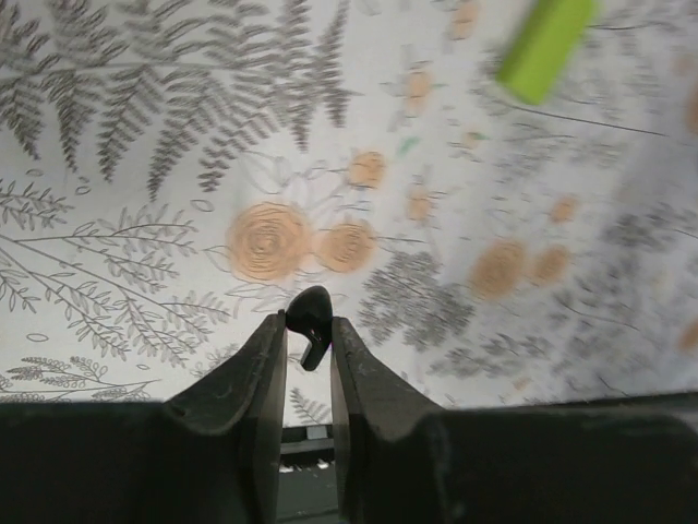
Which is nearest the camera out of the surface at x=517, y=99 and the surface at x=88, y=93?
The surface at x=88, y=93.
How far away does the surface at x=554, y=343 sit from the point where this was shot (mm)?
347 millimetres.
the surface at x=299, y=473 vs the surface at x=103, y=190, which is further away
The surface at x=299, y=473.
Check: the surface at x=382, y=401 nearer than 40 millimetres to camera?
No.
